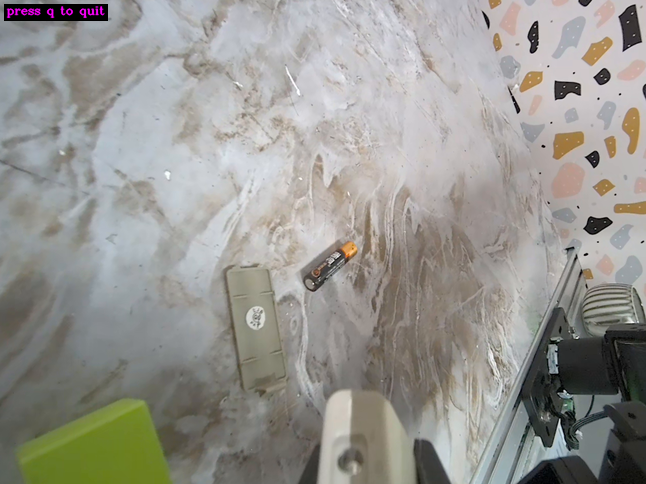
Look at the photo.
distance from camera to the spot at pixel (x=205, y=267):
17.1 centimeters.
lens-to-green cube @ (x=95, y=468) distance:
10.5 centimeters.
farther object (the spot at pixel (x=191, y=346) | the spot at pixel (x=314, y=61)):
The spot at pixel (x=314, y=61).
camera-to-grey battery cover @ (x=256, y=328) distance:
17.6 centimeters.
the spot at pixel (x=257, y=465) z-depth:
16.0 centimeters.
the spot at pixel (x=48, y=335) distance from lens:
13.2 centimeters.
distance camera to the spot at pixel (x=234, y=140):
20.0 centimeters.
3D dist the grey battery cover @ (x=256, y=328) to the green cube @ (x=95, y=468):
8.1 centimeters.
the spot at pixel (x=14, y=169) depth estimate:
14.1 centimeters.
